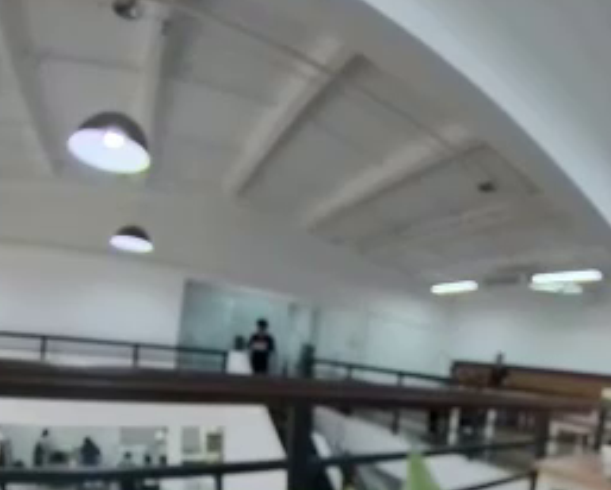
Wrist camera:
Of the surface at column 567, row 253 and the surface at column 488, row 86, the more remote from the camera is the surface at column 567, row 253.
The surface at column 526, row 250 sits 5.2 m from the camera.
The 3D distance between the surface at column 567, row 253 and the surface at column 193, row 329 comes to 6.0 m.
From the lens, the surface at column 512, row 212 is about 4.5 m away.
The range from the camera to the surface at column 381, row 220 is 6.0 m.
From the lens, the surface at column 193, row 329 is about 6.1 m away.
